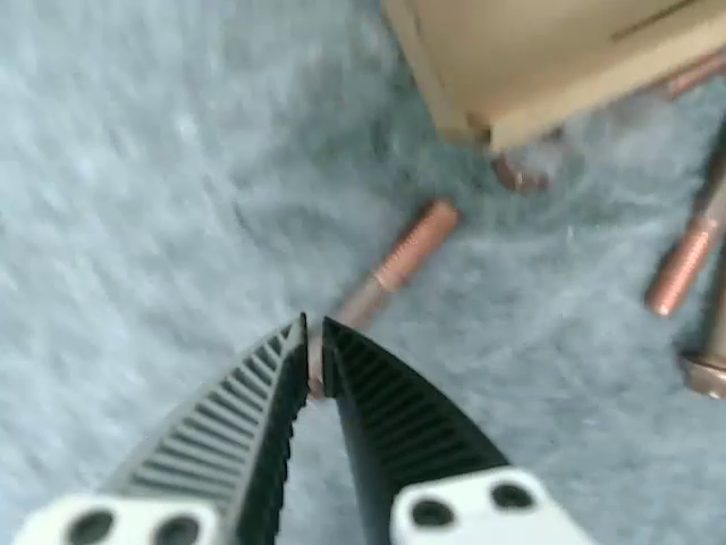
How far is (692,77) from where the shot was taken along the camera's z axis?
14.2cm

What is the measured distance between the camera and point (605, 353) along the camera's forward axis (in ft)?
0.525

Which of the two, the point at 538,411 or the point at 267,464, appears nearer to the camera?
the point at 267,464

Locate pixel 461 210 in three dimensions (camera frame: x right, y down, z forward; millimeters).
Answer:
(29, -19, 151)

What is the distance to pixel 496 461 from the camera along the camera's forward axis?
0.272ft

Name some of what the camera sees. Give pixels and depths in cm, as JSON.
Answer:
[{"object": "cardboard box", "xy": [534, 68], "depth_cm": 14.1}, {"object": "copper bolt", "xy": [406, 246], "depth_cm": 15.3}]

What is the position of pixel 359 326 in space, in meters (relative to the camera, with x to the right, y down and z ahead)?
(-0.001, 0.016, 0.159)

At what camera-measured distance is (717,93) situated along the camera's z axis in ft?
0.470

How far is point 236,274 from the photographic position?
0.511ft

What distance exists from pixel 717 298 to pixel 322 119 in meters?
0.130

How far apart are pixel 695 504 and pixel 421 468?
144 millimetres

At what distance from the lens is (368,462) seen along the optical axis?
0.288ft

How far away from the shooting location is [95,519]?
0.232ft

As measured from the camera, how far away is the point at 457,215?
0.496ft

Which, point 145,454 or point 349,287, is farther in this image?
point 349,287

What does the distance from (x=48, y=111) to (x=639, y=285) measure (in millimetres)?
181

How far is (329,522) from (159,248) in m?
0.106

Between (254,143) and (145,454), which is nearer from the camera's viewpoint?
(145,454)
